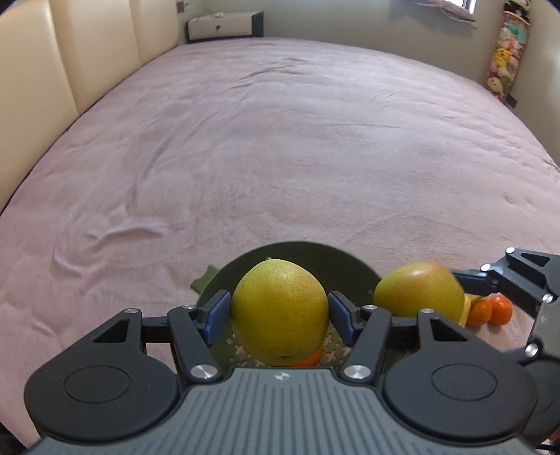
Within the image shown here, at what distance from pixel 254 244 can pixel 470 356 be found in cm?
31.5

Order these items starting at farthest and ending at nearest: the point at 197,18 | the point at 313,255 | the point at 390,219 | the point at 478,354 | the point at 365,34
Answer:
the point at 365,34 → the point at 197,18 → the point at 390,219 → the point at 313,255 → the point at 478,354

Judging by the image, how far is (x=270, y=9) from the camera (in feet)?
4.783

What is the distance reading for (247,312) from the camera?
0.425ft

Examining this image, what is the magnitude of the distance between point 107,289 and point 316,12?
2.173m

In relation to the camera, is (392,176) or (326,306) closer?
(326,306)

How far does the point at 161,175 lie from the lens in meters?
0.444

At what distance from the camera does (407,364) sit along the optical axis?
0.060 metres

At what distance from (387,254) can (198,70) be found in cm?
92.7

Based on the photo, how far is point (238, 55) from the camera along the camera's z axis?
36.56 inches

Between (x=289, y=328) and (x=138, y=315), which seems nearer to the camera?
(x=138, y=315)

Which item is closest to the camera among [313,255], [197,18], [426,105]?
[313,255]

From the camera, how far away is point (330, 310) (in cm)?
13.3

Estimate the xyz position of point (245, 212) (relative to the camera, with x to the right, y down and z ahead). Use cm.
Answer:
(-5.4, -3.2, 39.0)

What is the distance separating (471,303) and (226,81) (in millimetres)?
848

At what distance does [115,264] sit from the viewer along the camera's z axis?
0.327 m

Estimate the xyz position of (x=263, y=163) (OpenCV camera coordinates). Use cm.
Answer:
(-3.3, -13.0, 46.4)

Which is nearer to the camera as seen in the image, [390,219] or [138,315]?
[138,315]

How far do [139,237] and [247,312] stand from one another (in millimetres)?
304

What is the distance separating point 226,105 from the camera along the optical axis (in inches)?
24.08

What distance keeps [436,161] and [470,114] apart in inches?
18.85

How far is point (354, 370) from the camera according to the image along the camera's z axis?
61mm

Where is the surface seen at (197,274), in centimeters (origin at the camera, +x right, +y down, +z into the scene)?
(-11.0, 5.3, 32.6)
